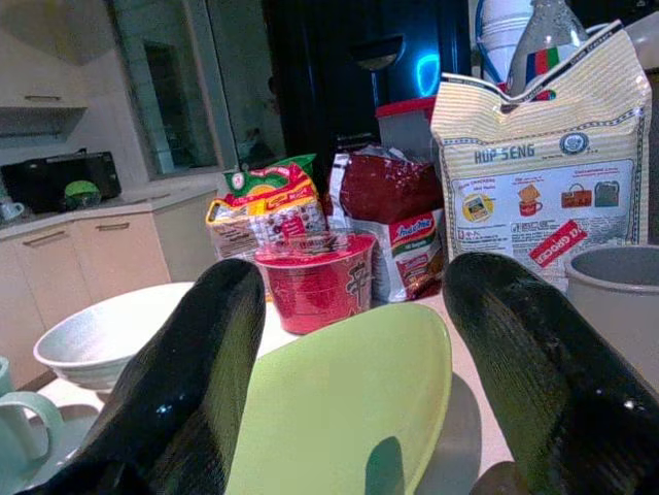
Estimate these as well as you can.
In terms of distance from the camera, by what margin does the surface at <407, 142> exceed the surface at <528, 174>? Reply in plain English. The surface at <407, 142> sits 18.5 cm further back.
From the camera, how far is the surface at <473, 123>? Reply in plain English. About 35.1 cm from the camera.
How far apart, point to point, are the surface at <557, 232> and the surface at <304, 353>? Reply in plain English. Roughly 22.2 cm.
